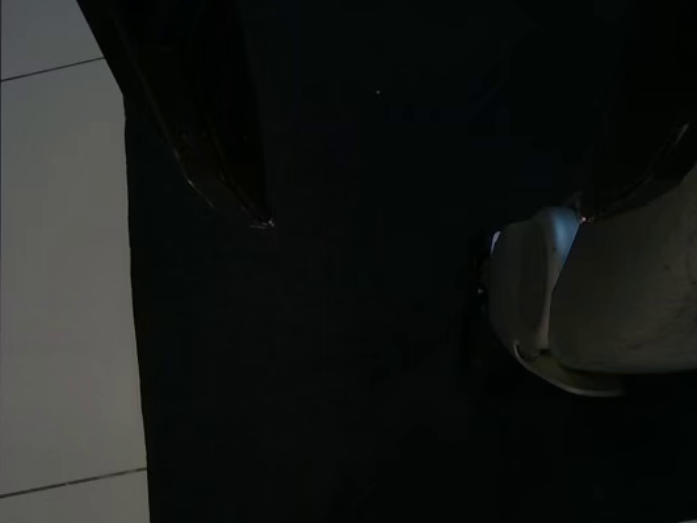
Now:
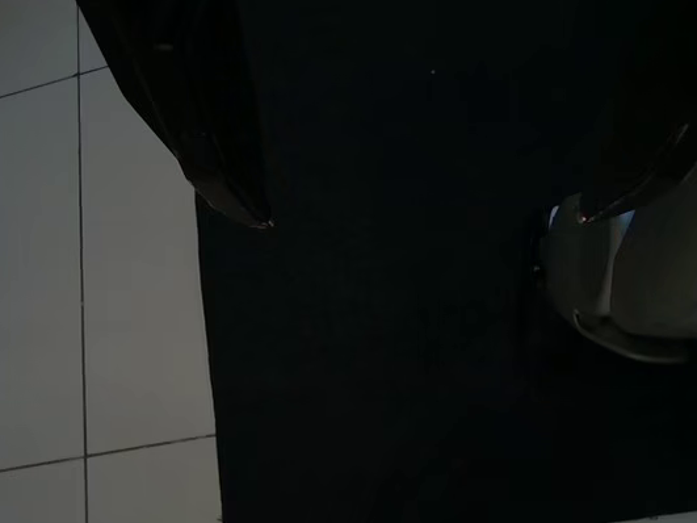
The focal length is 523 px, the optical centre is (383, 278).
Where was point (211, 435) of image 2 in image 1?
[143, 469]
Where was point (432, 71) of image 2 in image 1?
[376, 90]
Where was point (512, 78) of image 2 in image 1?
[455, 99]
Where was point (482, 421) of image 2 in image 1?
[426, 446]
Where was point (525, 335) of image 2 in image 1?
[469, 357]
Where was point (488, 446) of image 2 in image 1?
[433, 471]
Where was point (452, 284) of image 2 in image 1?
[396, 306]
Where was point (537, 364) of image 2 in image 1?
[481, 387]
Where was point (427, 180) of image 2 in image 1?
[370, 200]
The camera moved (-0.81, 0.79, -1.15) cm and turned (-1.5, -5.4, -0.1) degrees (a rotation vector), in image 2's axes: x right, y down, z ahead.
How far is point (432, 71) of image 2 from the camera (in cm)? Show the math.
In image 1: (376, 90)
Lens distortion: small
Without the rotation = (376, 90) rotated by (1.5, 5.4, 0.1) degrees = (426, 74)
Shift in x = 426 − 432 = -6 px, too small to triangulate
Depth by eye ≈ 55.0 cm
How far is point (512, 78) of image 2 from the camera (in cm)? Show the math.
In image 1: (455, 99)
Lens distortion: small
Without the rotation = (455, 99) rotated by (1.5, 5.4, 0.1) degrees = (507, 80)
Shift in x = 507 − 512 = -5 px, too small to triangulate
Depth by eye ≈ 53.2 cm
